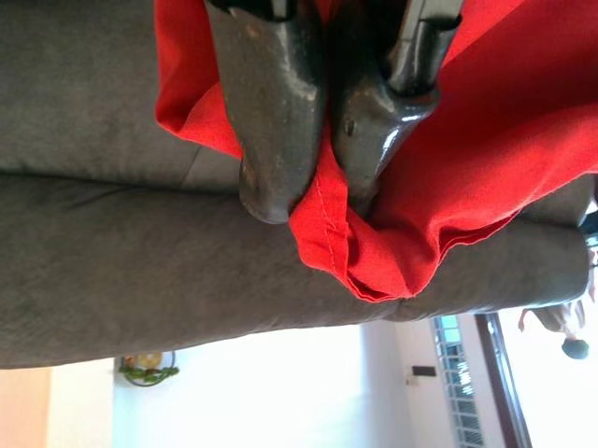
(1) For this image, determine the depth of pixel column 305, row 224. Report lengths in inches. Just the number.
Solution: 2.9
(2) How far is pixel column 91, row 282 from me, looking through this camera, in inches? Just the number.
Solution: 16.4
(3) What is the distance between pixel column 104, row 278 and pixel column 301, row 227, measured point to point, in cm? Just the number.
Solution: 41.9
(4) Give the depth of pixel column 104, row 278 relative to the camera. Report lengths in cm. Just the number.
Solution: 42.2
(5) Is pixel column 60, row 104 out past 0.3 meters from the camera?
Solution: yes
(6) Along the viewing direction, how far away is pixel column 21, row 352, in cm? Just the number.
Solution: 41.0
